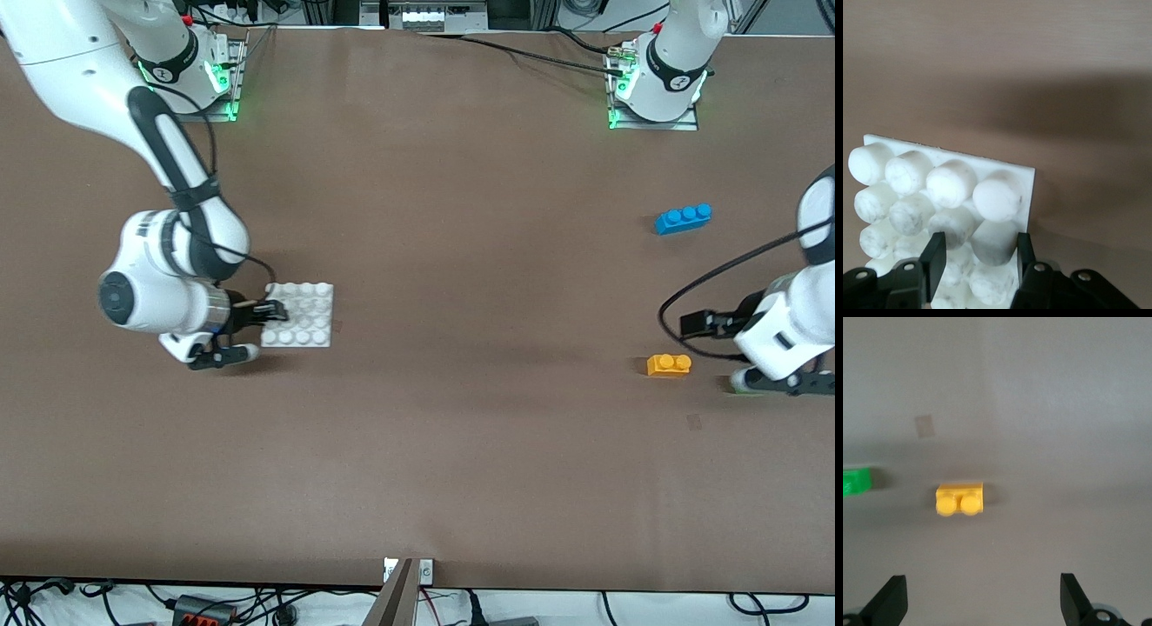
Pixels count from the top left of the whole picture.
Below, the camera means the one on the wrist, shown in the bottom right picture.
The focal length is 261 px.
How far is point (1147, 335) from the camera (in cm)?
35.7
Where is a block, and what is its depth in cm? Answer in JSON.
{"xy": [960, 500], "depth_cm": 35.5}
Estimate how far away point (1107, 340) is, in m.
0.354
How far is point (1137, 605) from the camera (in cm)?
45.8
